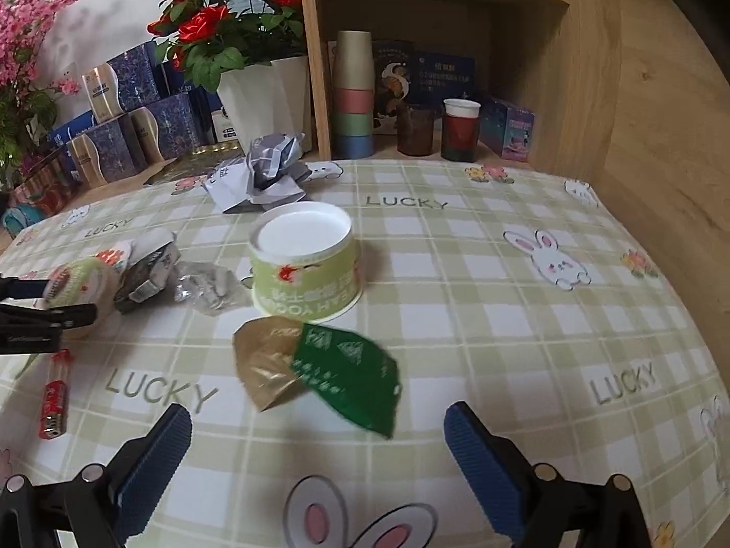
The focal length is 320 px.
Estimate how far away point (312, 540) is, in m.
0.124
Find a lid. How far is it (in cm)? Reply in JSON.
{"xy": [77, 280], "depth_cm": 23.0}
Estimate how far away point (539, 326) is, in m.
0.195
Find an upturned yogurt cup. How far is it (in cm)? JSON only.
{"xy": [304, 267], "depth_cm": 18.8}
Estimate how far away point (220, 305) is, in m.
0.231
